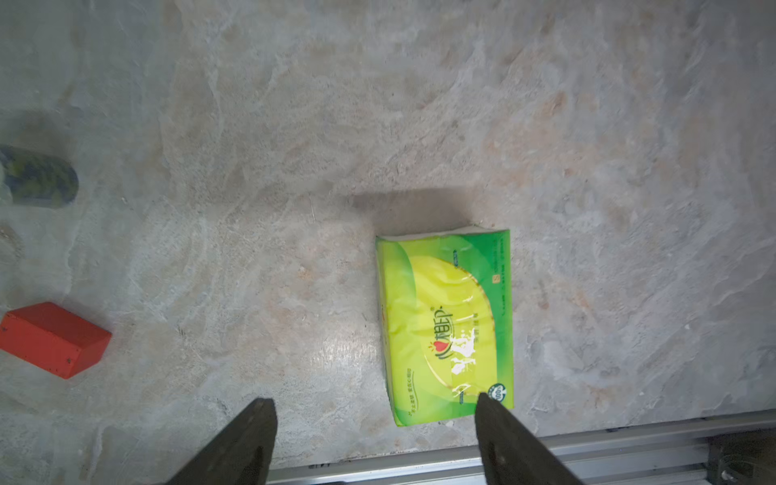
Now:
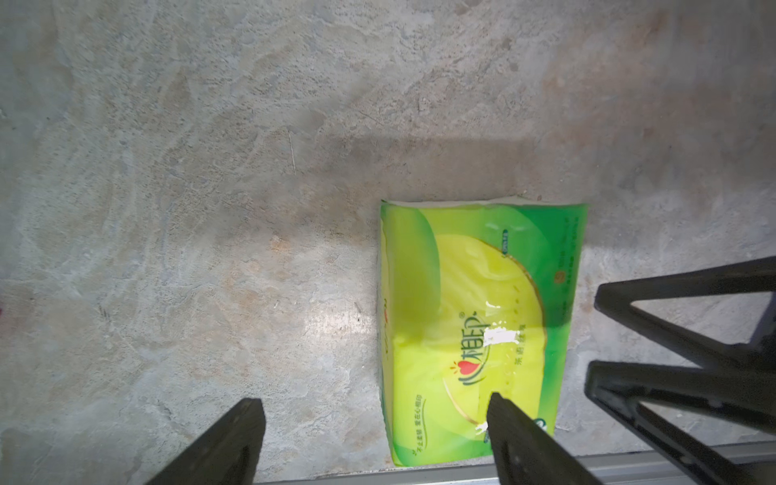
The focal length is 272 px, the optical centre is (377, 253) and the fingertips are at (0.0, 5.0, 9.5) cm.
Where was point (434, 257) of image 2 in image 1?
[410, 272]
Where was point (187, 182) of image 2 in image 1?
[241, 234]
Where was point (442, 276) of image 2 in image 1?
[416, 284]
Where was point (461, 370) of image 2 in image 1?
[436, 348]
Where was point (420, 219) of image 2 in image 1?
[398, 248]
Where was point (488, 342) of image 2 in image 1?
[453, 327]
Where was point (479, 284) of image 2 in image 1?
[441, 287]
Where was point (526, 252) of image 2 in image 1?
[470, 264]
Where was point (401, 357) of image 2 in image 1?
[394, 342]
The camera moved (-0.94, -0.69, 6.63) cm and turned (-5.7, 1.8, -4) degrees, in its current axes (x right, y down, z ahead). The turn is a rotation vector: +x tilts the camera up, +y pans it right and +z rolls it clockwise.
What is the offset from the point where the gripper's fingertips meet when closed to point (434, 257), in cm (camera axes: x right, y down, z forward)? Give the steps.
Match in image 1: (410, 272)
Lens distortion: small
With the camera's turn undone = (410, 272) rotated by (5.7, -1.8, 4) degrees = (401, 247)
Parallax in x = 401 - 434 = -33 px
Pixels from centre = 401 - 377 = 24 px
Depth = (focal length * move right - pixels from centre * move ahead) / parallax = (272 * (-0.94) - 24 * 6.63) / (-33) = (-255.68 - 159.12) / (-33) = -414.8 / (-33) = 12.6 cm
Right of the camera = (x - centre x) * depth / focal length = (434 - 377) * 12.6 / 272 = 2.6 cm
Down from the camera = (y - centre y) * depth / focal length = (257 - 253) * 12.6 / 272 = 0.2 cm
From the fingertips = (right, down, depth) - fingertips = (2.6, 0.2, 12.6) - (0.0, 5.0, 9.5) = (2.6, -4.8, 3.1) cm
If I closed now, would that point be between the fingertips? no
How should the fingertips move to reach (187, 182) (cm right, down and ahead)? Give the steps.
Match in image 1: (241, 234)
Lens distortion: small
With the camera's turn undone = (241, 234) rotated by (5.7, -1.8, 4) degrees = (231, 196)
Parallax in x = 231 - 187 = 44 px
Pixels from centre = 231 - 377 = -146 px
Depth = (focal length * move right - pixels from centre * move ahead) / parallax = (272 * (-0.94) - (-146) * 6.63) / 44 = (-255.68 - (-967.98)) / 44 = 712.3 / 44 = 16.2 cm
Right of the camera ~ -11.3 cm
Down from the camera ~ -4.0 cm
From the fingertips = (right, down, depth) - fingertips = (-11.3, -4.0, 16.2) - (0.0, 5.0, 9.5) = (-11.3, -9.0, 6.7) cm
If I closed now, would that point be between the fingertips? no
